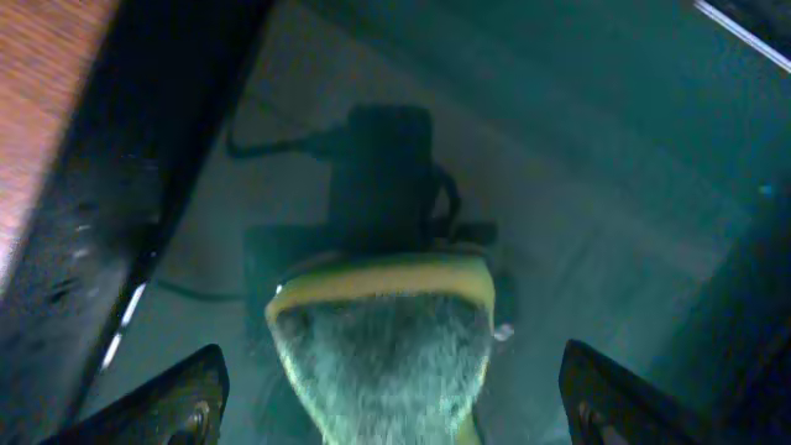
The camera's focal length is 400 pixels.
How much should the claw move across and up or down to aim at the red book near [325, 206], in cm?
not in view
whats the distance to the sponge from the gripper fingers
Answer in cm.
0.5 cm
